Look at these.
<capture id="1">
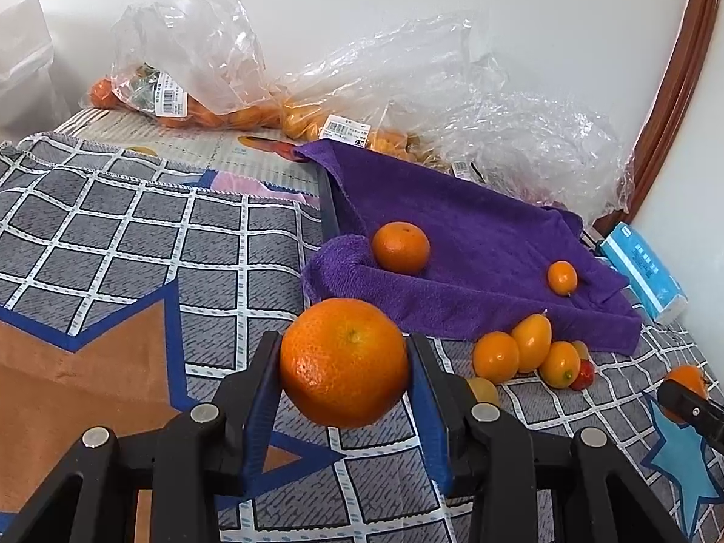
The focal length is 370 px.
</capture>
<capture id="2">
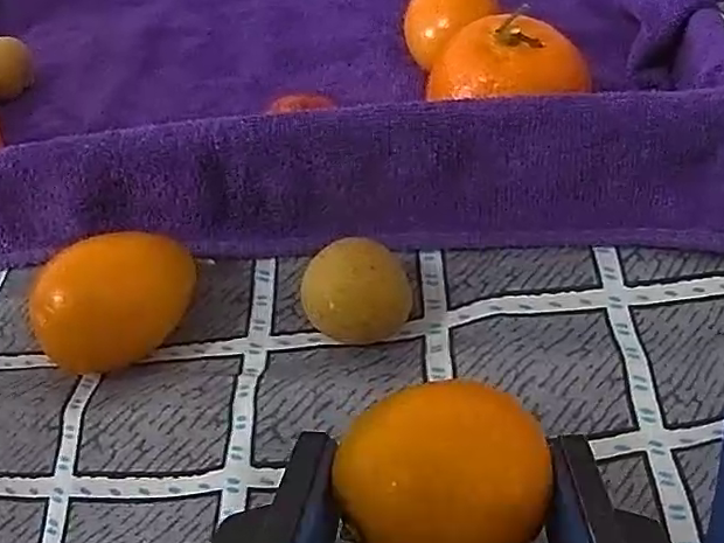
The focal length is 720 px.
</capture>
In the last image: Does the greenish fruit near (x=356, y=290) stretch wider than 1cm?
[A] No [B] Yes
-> [B]
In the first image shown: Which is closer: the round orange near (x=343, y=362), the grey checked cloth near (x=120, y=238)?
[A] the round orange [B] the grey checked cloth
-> [A]
